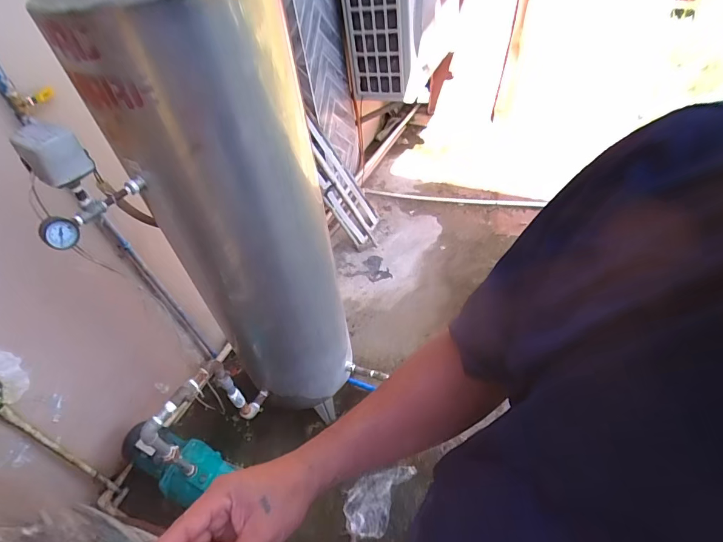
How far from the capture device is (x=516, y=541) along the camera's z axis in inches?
11.81

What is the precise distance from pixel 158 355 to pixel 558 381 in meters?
1.536

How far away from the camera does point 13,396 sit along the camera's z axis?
990 millimetres

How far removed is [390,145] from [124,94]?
235.0 cm

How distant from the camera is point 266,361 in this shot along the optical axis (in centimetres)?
117.5

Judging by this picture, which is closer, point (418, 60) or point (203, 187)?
point (203, 187)

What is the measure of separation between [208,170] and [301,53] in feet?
4.062

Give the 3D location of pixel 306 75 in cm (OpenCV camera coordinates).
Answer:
(-25.5, -88.2, 182.5)

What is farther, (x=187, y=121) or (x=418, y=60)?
(x=418, y=60)

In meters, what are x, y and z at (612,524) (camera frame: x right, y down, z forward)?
(0.133, 0.135, 0.220)

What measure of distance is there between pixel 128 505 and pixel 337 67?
2.100 metres

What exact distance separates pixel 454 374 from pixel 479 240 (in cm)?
176.7

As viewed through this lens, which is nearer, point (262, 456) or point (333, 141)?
point (262, 456)

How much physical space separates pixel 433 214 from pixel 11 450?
2.011 m

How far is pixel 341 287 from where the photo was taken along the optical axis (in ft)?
6.328

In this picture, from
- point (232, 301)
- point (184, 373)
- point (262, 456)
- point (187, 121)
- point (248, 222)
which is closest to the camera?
point (187, 121)

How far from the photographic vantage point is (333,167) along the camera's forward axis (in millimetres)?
2013

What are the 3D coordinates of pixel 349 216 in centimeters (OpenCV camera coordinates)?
(-6.7, -28.6, 213.3)

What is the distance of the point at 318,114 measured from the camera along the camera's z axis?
2.037 m

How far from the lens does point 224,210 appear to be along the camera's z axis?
0.800m

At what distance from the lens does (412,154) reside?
2.673m

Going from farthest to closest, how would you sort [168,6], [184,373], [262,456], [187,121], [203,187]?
[184,373] → [262,456] → [203,187] → [187,121] → [168,6]

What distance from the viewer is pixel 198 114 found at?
2.094ft
